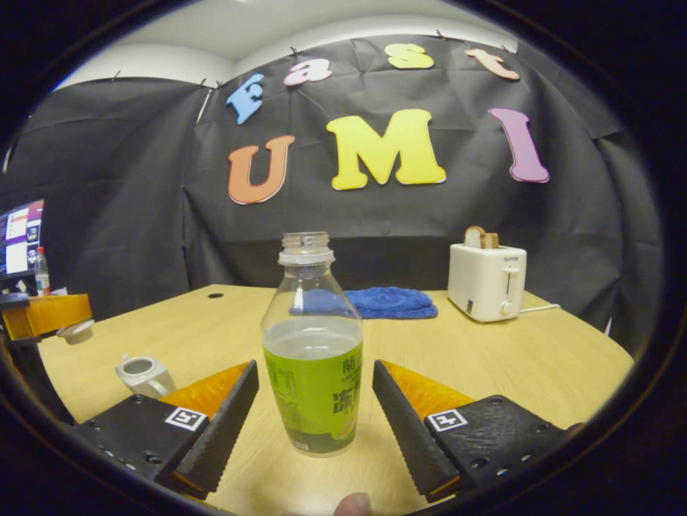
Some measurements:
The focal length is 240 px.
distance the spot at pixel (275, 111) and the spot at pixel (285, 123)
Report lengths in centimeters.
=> 13.3 cm.
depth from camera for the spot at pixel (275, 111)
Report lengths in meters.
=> 0.821 m.
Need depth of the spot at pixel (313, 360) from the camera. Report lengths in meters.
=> 0.110 m.
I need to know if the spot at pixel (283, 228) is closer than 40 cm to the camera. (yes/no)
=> No.
